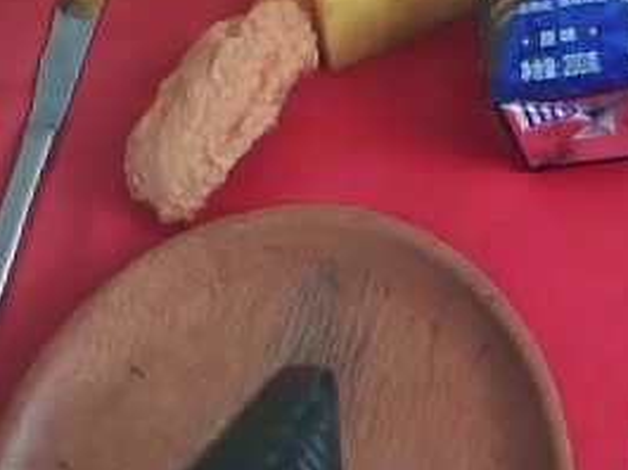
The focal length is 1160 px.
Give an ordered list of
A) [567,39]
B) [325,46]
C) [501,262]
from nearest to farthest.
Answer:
[567,39] < [501,262] < [325,46]

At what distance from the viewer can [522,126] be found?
279 mm

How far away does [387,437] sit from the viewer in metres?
0.287

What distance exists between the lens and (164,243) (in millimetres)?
338

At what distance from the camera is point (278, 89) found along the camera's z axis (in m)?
0.320

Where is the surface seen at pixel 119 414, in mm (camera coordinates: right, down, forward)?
(-48, 45, 314)

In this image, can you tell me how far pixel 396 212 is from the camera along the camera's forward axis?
313 millimetres

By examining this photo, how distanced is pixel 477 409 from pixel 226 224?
8.3 cm

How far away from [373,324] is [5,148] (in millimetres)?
139

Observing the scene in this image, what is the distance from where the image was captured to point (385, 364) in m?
0.293

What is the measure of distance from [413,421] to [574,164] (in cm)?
7.7

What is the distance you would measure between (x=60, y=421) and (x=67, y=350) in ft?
0.058

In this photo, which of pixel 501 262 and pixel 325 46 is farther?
pixel 325 46

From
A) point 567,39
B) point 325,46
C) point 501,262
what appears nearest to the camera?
point 567,39

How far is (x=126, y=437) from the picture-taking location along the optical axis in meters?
0.311

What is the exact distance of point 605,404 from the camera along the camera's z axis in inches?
10.81

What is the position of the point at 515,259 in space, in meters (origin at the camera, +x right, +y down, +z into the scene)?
(0.051, 0.007, 0.296)

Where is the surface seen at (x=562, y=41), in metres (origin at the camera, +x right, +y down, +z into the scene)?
(0.057, -0.044, 0.263)

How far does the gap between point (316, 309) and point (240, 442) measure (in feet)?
0.668

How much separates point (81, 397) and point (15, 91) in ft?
0.362

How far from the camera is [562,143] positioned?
28.6 cm

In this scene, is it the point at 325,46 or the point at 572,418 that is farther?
the point at 325,46

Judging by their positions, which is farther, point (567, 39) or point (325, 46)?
point (325, 46)
